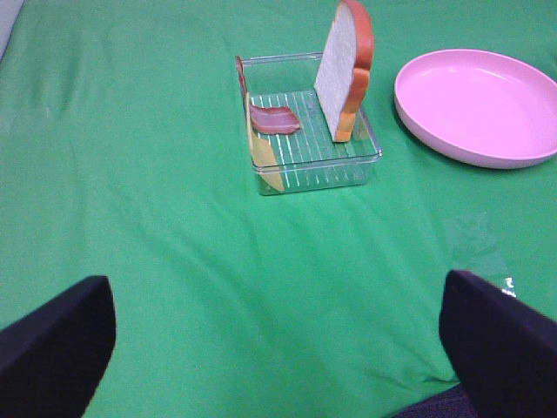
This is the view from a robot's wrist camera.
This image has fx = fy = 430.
Is pixel 278,340 set back farther from the camera than pixel 381,230?
Answer:
nope
Camera-to-pixel 109,40 range (millimetres)? Number only.
Answer:
654
What depth does the camera see pixel 466,363 at (millimetres)? Number only.
Answer:
108
What is the distance between the camera and pixel 29,68 (millimetres)? Number only.
Answer:
606
Quick one: depth of pixel 418,343 (millimetres)? Number only.
Answer:
362
If you measured straight from pixel 29,68 to pixel 171,259 with a ruler, what would you get (millimetres)? Number only.
Answer:
392
How far away from the viewer does pixel 171,259 sit (millimetres)? Number only.
Answer:
412
how far pixel 418,343 from pixel 109,40
Answer in millimetres. Number only.
Answer:
590
